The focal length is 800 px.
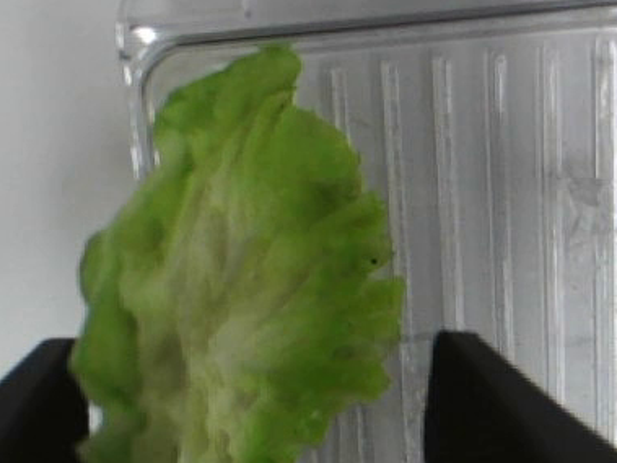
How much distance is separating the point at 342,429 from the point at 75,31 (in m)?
0.11

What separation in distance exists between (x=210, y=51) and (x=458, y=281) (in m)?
0.08

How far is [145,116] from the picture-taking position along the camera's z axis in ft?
0.56

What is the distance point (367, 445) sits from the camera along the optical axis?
0.637 ft

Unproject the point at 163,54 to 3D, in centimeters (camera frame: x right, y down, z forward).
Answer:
(-3.1, -3.8, 16.7)

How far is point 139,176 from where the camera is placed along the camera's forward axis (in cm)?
17.2

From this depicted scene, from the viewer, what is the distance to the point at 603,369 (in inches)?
7.65

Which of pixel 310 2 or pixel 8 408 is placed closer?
pixel 8 408

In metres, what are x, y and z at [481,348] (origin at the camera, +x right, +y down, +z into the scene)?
(0.024, 0.016, 0.114)

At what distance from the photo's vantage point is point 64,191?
0.567 ft

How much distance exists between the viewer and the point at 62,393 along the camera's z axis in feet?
0.34

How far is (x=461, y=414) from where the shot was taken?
0.11 m

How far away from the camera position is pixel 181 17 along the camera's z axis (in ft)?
0.55

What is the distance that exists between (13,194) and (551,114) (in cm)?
11.9

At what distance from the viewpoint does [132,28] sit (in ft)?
0.54

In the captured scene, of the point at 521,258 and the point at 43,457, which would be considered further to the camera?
the point at 521,258

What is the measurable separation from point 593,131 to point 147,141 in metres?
0.10

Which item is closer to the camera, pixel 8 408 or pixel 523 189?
pixel 8 408

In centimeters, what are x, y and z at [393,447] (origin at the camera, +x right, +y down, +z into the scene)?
(2.0, 5.0, 19.5)

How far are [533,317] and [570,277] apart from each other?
0.040ft
